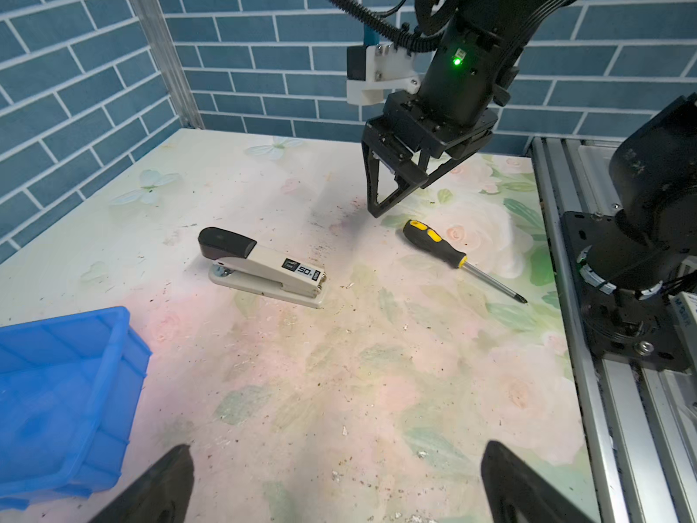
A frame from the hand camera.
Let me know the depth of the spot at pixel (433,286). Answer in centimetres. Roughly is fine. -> 34 cm
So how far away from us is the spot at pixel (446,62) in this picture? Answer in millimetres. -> 237 mm
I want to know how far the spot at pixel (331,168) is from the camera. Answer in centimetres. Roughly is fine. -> 51 cm
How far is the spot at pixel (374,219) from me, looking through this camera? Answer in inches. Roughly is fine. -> 16 in
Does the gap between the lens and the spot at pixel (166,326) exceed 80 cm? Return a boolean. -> false
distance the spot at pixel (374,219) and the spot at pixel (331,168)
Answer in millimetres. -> 151 mm
